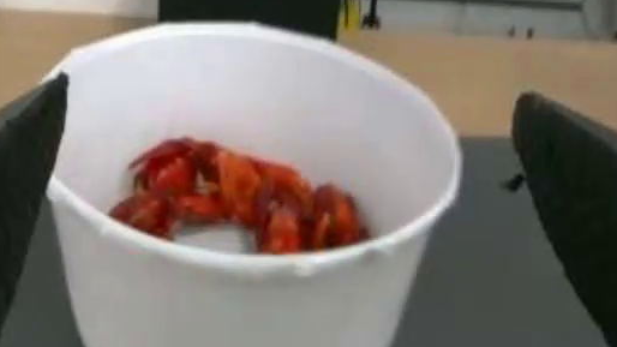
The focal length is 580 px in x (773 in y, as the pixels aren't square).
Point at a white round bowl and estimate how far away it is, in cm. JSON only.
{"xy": [226, 342], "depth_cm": 25.9}
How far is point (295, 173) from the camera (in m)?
0.413
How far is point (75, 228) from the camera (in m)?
0.260
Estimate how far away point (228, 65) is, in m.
0.426
